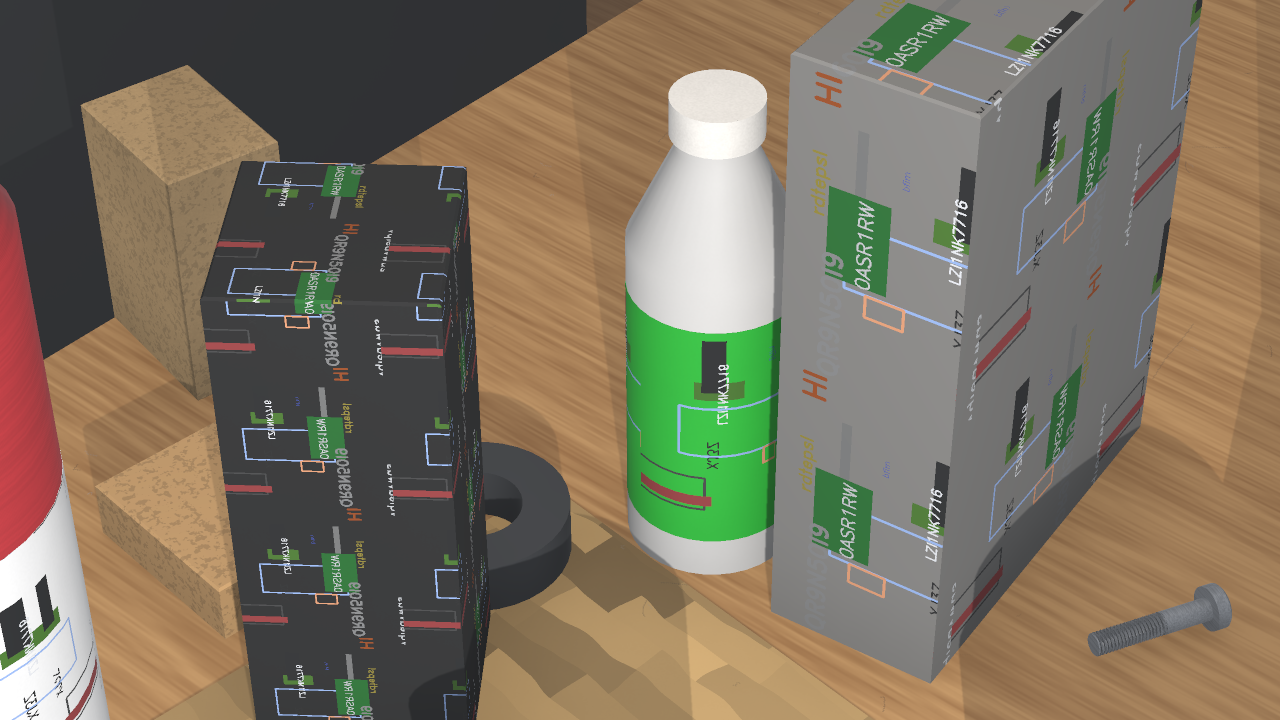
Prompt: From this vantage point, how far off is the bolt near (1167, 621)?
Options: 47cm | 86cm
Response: 86cm

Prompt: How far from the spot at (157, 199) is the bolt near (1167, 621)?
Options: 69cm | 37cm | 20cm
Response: 37cm

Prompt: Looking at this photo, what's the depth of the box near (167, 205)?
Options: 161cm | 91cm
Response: 91cm

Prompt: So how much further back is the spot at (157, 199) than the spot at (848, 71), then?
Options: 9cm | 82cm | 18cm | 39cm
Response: 18cm

